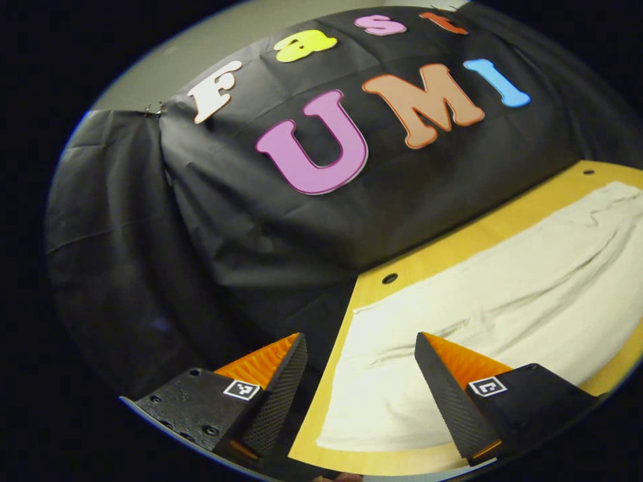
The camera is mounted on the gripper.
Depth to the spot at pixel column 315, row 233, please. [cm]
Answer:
Roughly 72.4 centimetres
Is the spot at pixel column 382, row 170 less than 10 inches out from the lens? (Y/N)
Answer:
N
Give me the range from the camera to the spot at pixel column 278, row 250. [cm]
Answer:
Roughly 75.6 centimetres
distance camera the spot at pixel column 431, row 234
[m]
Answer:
Roughly 0.649 metres
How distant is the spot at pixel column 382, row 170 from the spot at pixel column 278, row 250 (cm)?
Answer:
Roughly 46.5 centimetres
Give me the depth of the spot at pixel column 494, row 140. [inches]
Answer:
Roughly 17.7 inches
